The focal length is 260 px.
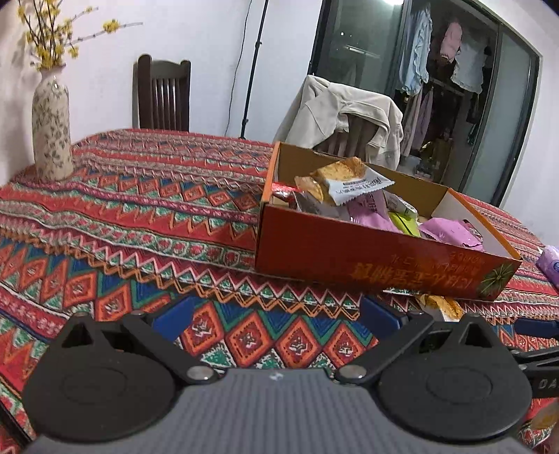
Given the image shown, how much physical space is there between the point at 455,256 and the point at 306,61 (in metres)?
1.831

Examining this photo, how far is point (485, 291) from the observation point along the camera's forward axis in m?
0.239

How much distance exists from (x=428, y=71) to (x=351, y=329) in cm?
331.6

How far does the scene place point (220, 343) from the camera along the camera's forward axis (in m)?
0.166

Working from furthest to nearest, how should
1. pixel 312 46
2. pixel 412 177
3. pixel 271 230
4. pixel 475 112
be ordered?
pixel 475 112 → pixel 312 46 → pixel 412 177 → pixel 271 230

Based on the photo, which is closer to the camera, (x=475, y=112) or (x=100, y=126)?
(x=100, y=126)

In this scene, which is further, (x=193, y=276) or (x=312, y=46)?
(x=312, y=46)

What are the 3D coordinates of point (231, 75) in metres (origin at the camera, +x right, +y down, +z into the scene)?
(-0.292, -1.006, 1.439)

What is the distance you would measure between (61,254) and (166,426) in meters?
0.243

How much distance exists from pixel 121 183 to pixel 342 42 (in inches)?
77.45

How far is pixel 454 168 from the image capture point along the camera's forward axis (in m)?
3.005

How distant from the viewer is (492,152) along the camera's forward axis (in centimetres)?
182.4

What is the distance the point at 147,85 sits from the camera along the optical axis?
64.2 centimetres

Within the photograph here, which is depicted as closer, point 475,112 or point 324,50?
point 324,50

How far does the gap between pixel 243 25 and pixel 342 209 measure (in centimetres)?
167.0

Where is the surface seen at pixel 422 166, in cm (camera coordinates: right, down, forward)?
(215.7, -98.6, 338.7)

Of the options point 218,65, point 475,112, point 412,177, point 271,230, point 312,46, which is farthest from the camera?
point 475,112

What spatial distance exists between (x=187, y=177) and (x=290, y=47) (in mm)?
1626

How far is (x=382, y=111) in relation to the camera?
1031mm

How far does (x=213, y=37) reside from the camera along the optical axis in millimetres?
1049

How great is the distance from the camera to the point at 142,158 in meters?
0.433

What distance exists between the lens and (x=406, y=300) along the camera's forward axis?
0.235 meters

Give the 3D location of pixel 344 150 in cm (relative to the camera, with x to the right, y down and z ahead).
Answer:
(31.7, -38.8, 117.3)
